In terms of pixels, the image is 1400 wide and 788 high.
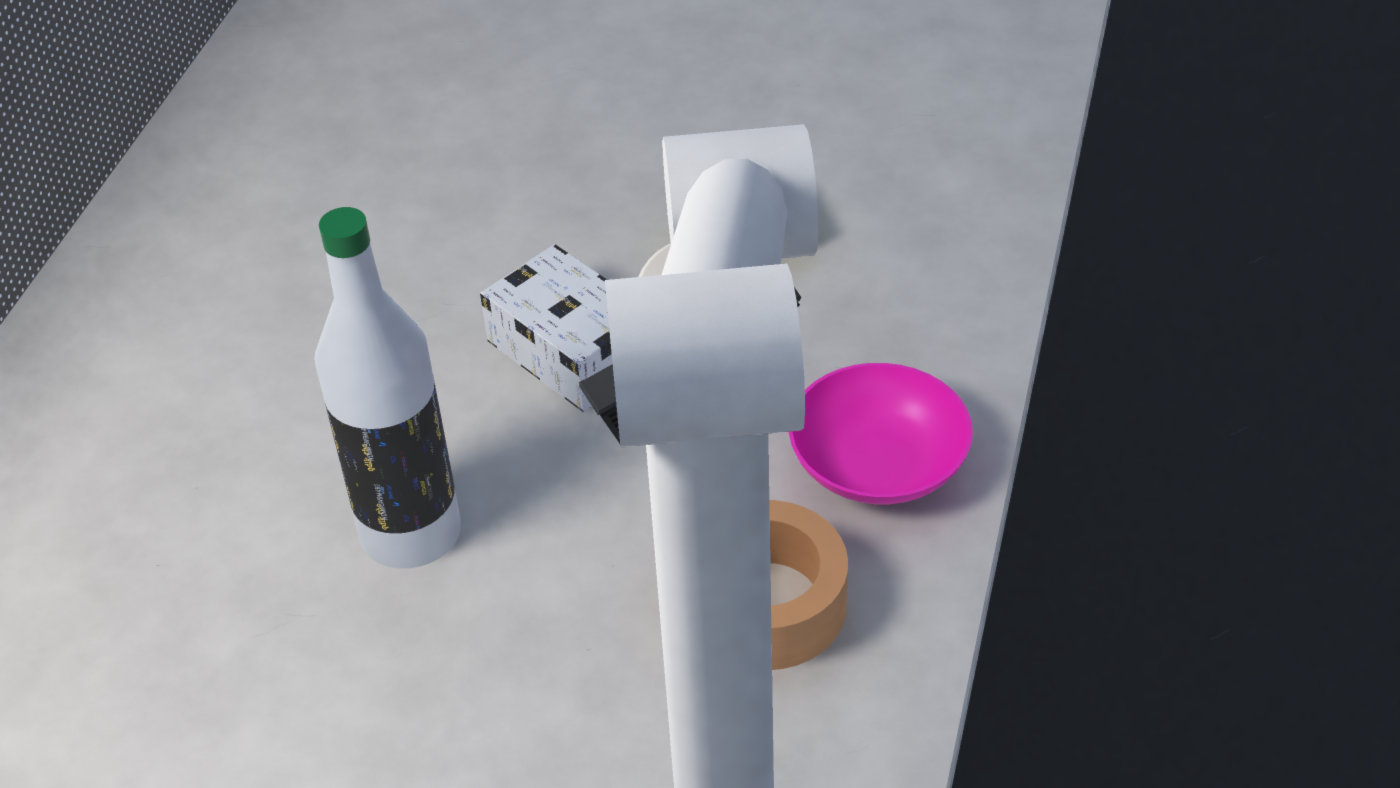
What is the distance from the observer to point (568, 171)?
1725mm

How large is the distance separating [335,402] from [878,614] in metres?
0.407

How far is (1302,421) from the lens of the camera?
2.475 m

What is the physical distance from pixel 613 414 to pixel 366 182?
77.5 centimetres

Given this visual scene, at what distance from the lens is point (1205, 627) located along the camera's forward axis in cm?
225.6

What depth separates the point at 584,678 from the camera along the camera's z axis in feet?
4.403

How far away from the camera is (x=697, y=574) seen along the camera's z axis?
714 millimetres

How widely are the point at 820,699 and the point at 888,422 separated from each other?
0.855 feet

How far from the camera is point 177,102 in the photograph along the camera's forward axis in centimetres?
181.5

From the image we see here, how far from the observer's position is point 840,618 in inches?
53.21

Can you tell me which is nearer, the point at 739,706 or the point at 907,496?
the point at 739,706

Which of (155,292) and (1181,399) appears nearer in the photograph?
(155,292)

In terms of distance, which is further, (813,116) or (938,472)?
(813,116)

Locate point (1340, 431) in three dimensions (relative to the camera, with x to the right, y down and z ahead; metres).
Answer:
(0.814, 0.048, 2.461)

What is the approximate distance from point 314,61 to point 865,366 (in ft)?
2.239

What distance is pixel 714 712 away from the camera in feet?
2.542

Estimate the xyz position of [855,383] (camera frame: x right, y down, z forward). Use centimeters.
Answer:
(12.0, -0.8, 149.5)
